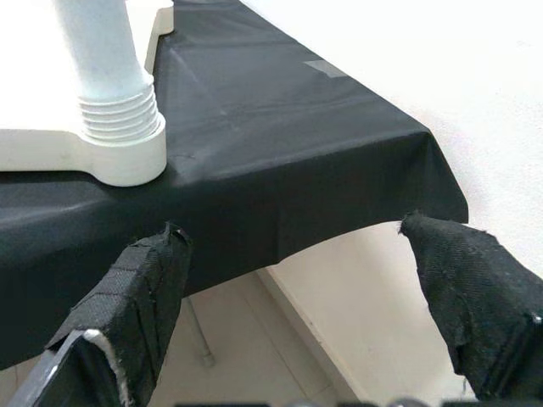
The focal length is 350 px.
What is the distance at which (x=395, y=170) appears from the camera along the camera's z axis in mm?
398

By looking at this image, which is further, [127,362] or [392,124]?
[392,124]

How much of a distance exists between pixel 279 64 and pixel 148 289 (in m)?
0.50

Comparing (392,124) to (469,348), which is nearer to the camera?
(469,348)

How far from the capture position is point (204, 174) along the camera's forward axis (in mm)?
300

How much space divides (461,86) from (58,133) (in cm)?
39.7

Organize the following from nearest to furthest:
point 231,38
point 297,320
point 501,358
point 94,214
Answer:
point 501,358
point 94,214
point 231,38
point 297,320

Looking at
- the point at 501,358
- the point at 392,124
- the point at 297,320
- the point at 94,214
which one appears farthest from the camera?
the point at 297,320

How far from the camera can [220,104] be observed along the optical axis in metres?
0.40

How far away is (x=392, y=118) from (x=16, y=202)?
38.6 centimetres

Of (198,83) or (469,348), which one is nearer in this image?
(469,348)

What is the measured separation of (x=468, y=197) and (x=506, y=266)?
1.250 feet

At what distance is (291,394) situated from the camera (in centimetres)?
81.1

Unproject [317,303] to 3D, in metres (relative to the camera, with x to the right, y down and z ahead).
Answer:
(0.106, 0.235, 0.816)

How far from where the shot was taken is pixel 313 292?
2.688 feet

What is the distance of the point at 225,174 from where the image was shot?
30.5cm

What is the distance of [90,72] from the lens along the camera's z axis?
226mm

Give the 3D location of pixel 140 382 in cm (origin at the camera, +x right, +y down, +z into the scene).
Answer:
(-2.8, 3.8, 7.3)

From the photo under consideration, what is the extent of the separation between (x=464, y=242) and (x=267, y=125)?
12.14 inches

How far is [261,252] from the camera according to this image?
360 mm

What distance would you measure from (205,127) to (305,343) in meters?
0.69

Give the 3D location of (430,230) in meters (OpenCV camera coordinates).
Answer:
(0.042, 0.007, 0.092)

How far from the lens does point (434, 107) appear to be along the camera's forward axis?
1.357ft
